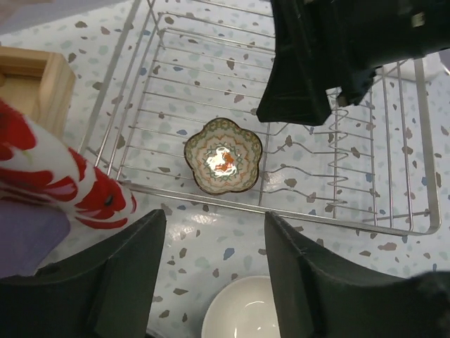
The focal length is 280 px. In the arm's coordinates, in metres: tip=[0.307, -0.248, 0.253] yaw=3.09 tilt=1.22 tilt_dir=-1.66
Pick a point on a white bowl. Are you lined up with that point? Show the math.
White bowl: at (241, 313)
Where the gripper would land, going straight down: (201, 254)
Offset right in the image ≈ 0.054 m
Offset up in the image ≈ -0.071 m
Image right, in the arm's axes = (cos(yaw), sin(yaw)) = (cos(3.09), sin(3.09)) = (-0.999, 0.052)
Image up, in the arm's axes = (-sin(yaw), cos(yaw)) = (-0.052, -0.999)
Move = offset right × image right + offset up × image up = 0.054 × (-0.999, 0.052) + (-0.071) × (-0.052, -0.999) = (-0.050, 0.074) m
New position = tip + move = (0.307, -0.248) + (-0.050, 0.074) = (0.257, -0.174) m
Length of the move = √((-0.050)² + 0.074²) = 0.089 m
Lined up (within 0.02 m)? 0.089 ≥ 0.02, so no
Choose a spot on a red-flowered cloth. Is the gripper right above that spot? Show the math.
Red-flowered cloth: at (43, 172)
Where the gripper would land, going straight down: (201, 254)
Offset right in the image ≈ -0.101 m
Offset up in the image ≈ 0.027 m
Image right, in the arm's axes = (cos(yaw), sin(yaw)) = (cos(3.09), sin(3.09)) = (-0.999, 0.052)
Image up, in the arm's axes = (-sin(yaw), cos(yaw)) = (-0.052, -0.999)
Move = offset right × image right + offset up × image up = -0.101 × (-0.999, 0.052) + 0.027 × (-0.052, -0.999) = (0.099, -0.032) m
New position = tip + move = (0.307, -0.248) + (0.099, -0.032) = (0.406, -0.280) m
Length of the move = √(0.099² + (-0.032)²) = 0.104 m
Lined up (within 0.02 m)? 0.104 ≥ 0.02, so no
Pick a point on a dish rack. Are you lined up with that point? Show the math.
Dish rack: at (358, 172)
Where the gripper would land, going straight down: (201, 254)
Offset right in the image ≈ 0.248 m
Offset up in the image ≈ 0.128 m
Image right, in the arm's axes = (cos(yaw), sin(yaw)) = (cos(3.09), sin(3.09)) = (-0.999, 0.052)
Image up, in the arm's axes = (-sin(yaw), cos(yaw)) = (-0.052, -0.999)
Move = offset right × image right + offset up × image up = 0.248 × (-0.999, 0.052) + 0.128 × (-0.052, -0.999) = (-0.254, -0.115) m
New position = tip + move = (0.307, -0.248) + (-0.254, -0.115) = (0.053, -0.363) m
Length of the move = √((-0.254)² + (-0.115)²) = 0.279 m
Lined up (within 0.02 m)? 0.279 ≥ 0.02, so no
